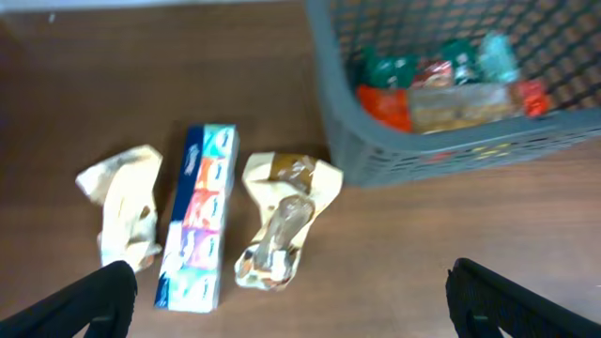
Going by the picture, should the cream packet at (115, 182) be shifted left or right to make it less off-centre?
Right.
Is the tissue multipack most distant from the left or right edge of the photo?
Right.
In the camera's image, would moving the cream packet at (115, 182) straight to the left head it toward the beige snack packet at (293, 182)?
No.
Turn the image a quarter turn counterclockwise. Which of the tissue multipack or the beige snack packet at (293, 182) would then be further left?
The beige snack packet.
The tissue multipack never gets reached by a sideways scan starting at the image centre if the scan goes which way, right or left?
Right.
